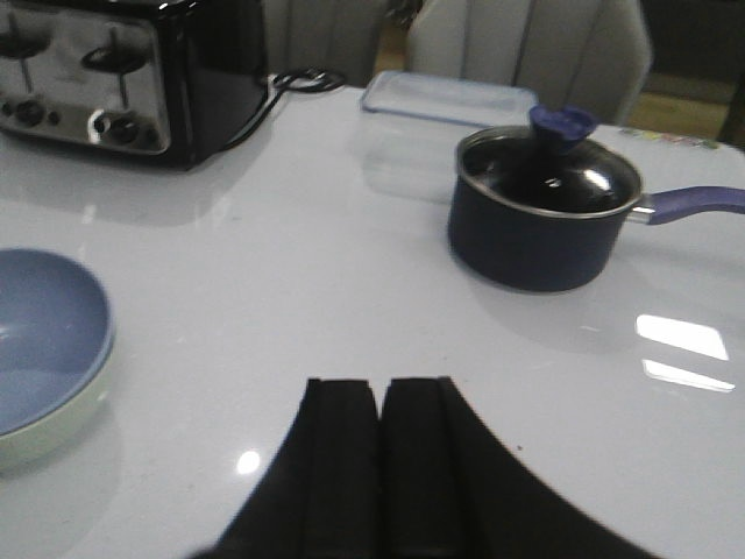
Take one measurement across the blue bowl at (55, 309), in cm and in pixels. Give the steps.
Physical size ~ 12.7 cm
Opposite edges: (57, 255), (57, 445)
Apparent size = 445 - 255 = 190 px
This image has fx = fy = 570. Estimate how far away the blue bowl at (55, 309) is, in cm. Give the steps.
Depth = focal length * physical size / apparent size = 570 * 12.7 / 190 = 38.1 cm
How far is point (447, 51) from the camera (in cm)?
125.3
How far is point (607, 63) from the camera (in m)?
1.211
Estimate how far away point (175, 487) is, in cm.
35.6
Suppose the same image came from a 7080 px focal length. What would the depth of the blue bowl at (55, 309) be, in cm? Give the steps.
Depth = focal length * physical size / apparent size = 7080 * 12.7 / 190 = 473.2 cm
